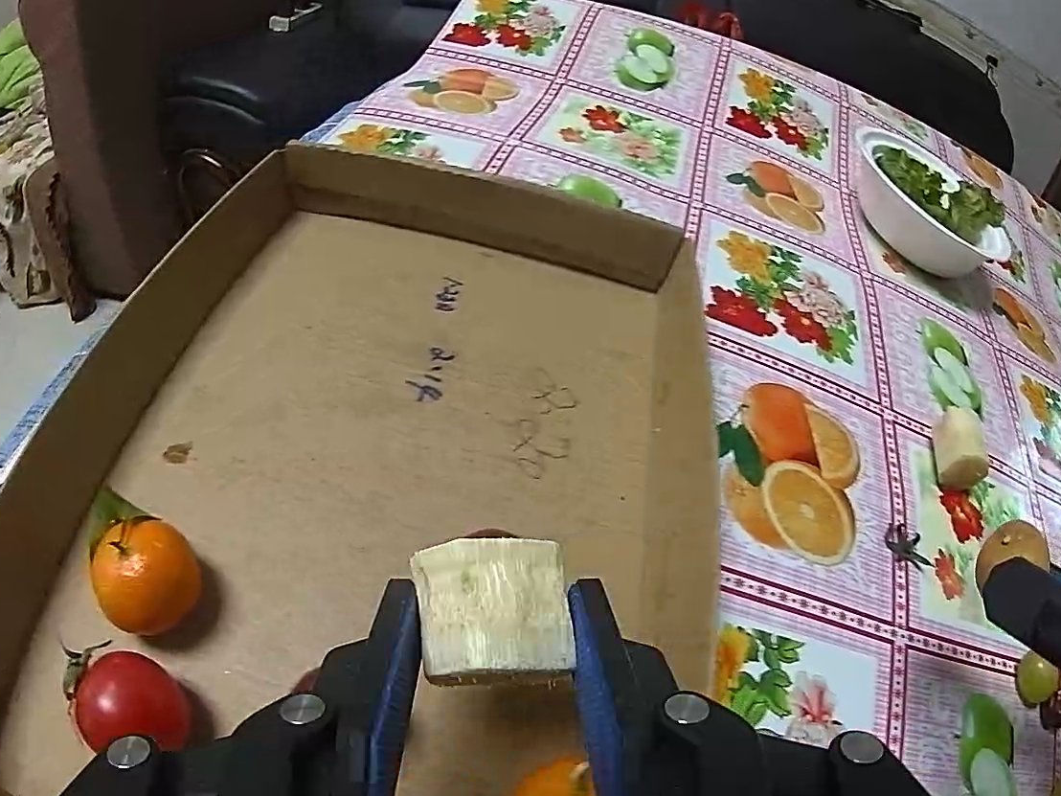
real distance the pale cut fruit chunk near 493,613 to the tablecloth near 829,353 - 25.5 cm
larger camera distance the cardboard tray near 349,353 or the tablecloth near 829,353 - the tablecloth
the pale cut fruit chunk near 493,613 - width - 2.9 cm
